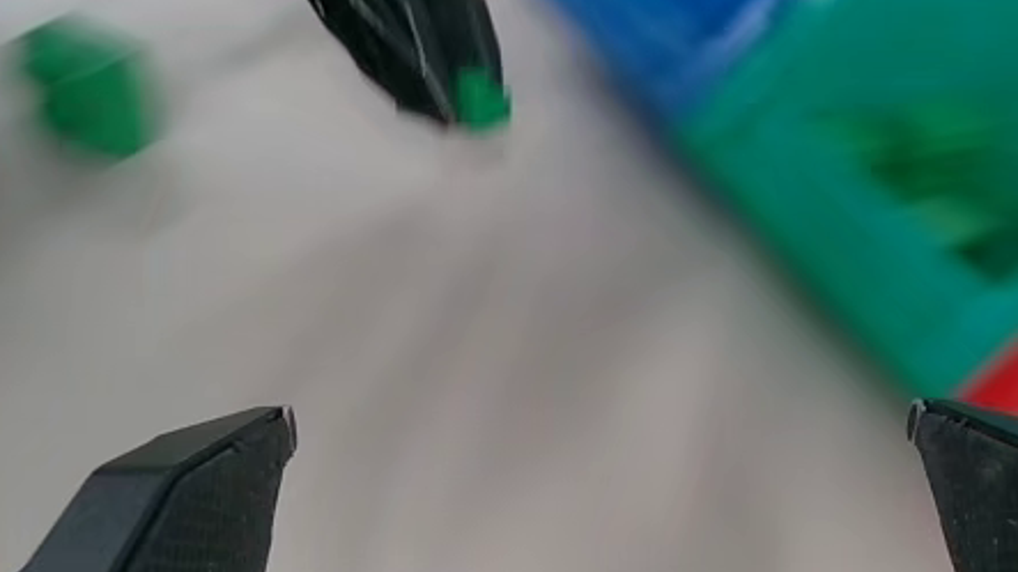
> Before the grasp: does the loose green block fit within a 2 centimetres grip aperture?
No.
